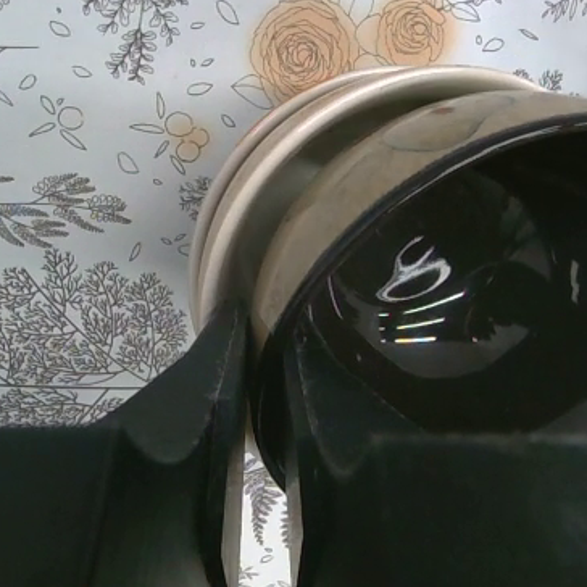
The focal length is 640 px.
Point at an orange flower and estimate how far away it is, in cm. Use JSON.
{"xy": [305, 41], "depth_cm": 22.5}
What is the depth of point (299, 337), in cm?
11.7
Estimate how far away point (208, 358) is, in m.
0.10
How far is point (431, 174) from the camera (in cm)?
10.7
